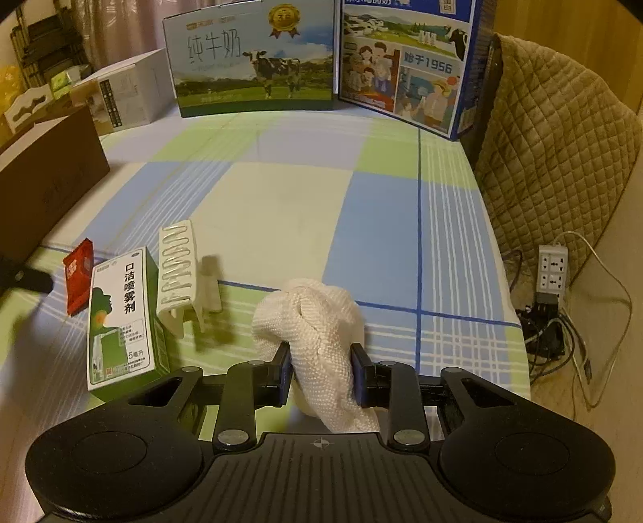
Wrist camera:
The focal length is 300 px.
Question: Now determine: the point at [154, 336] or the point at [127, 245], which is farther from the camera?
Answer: That would be the point at [127, 245].

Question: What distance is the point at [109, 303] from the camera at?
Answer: Around 173 mm.

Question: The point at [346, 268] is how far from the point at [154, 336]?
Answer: roughly 148 mm

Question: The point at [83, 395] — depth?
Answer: The point at [83, 395] sits about 157 mm away.

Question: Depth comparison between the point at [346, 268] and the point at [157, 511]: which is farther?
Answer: The point at [346, 268] is farther.

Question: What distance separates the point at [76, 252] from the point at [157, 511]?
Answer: I'd say 277 mm.

